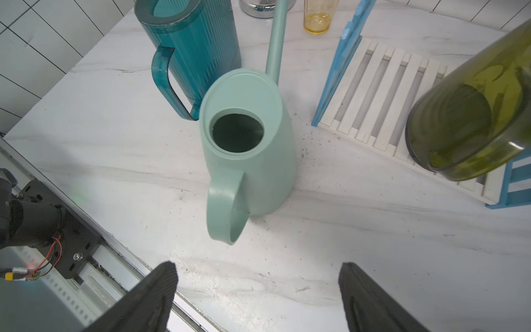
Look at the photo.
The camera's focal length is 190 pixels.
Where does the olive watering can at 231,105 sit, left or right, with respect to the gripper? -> left
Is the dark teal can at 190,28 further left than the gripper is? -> yes
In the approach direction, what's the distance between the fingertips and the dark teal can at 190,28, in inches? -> about 8.1 inches
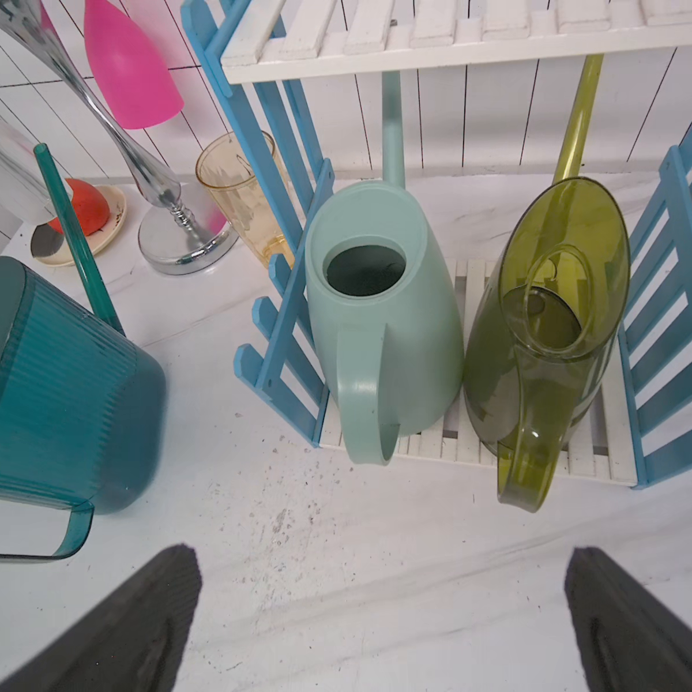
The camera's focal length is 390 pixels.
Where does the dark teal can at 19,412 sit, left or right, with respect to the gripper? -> left
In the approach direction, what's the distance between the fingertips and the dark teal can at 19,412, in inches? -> about 6.3 inches
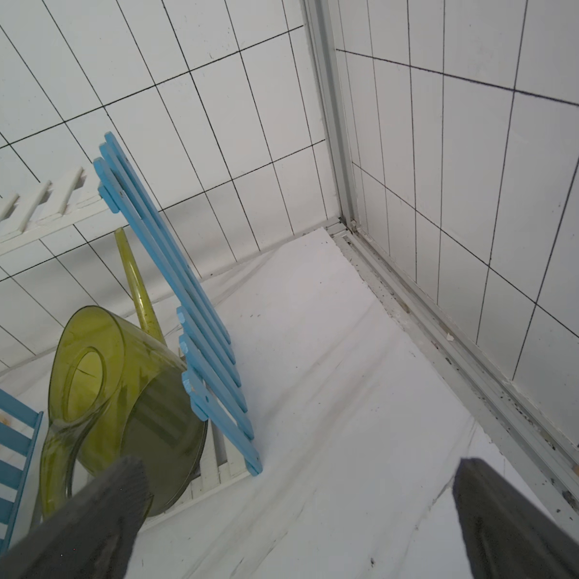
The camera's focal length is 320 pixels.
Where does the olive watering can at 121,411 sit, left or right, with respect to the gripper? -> left
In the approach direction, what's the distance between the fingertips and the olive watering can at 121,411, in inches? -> about 5.7 inches
